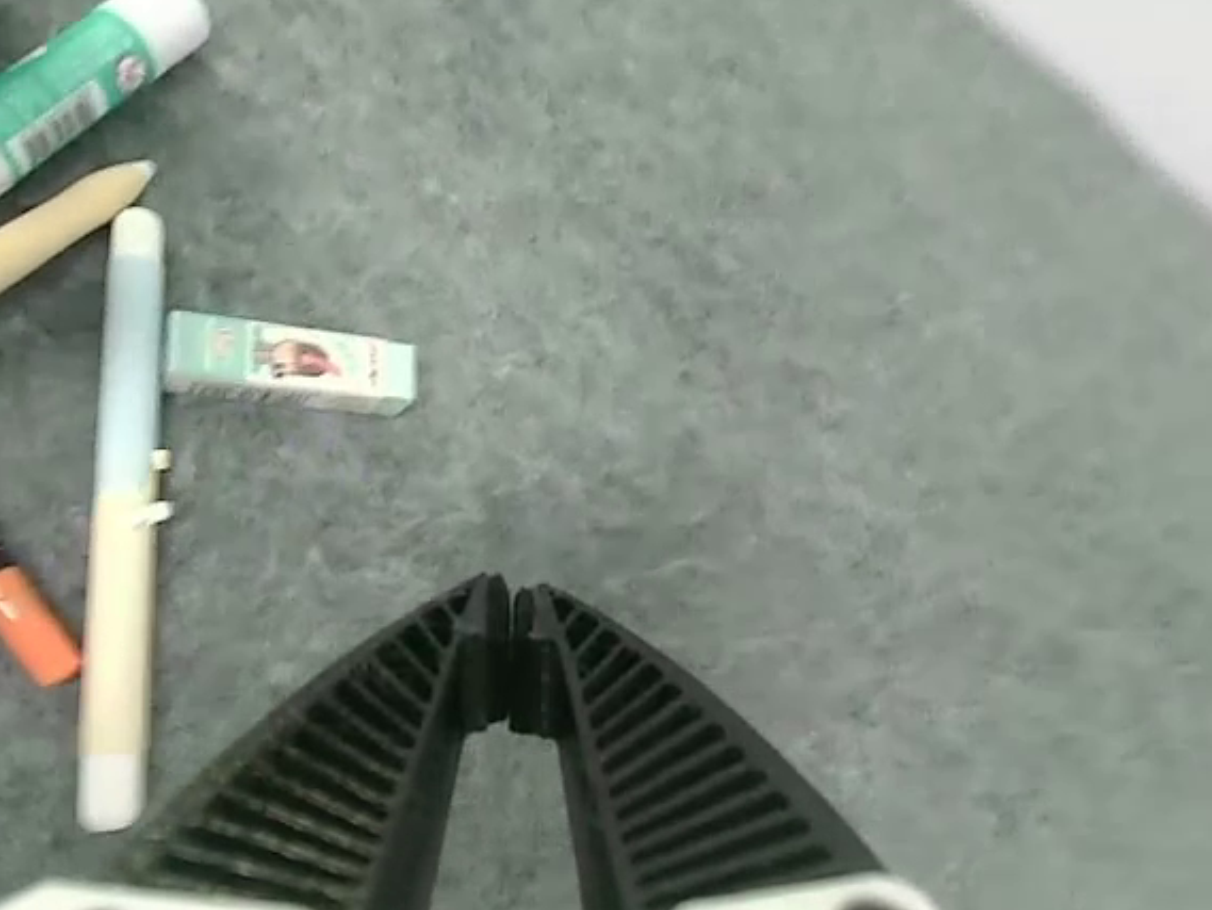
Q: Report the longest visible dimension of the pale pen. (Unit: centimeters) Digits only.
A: 13.8
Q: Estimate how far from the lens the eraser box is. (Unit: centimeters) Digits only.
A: 22.8
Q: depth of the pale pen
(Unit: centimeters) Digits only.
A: 20.7
